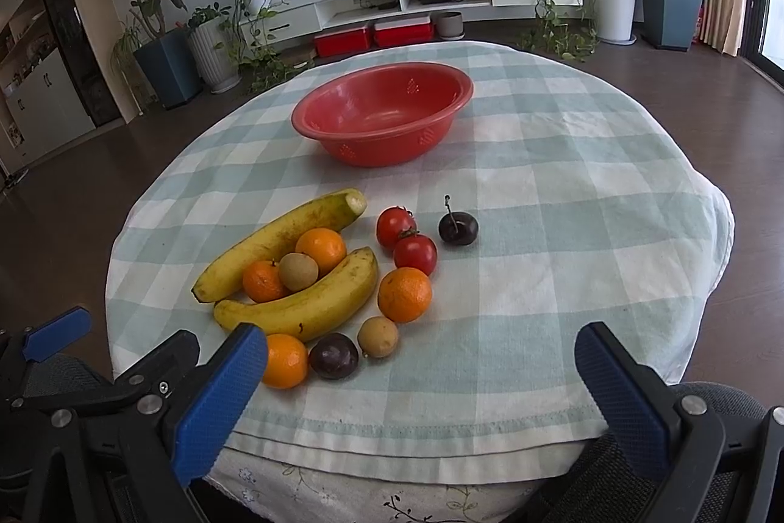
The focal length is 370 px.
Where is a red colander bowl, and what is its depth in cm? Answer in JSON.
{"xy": [381, 113], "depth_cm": 45.3}
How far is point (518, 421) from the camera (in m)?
0.177
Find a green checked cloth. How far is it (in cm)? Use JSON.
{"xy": [570, 235], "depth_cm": 27.1}
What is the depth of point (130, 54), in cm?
195.2
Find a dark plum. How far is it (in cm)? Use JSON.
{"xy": [333, 354], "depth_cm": 20.8}
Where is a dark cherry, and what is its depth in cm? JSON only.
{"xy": [458, 227], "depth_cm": 27.1}
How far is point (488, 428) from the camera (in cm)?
17.7
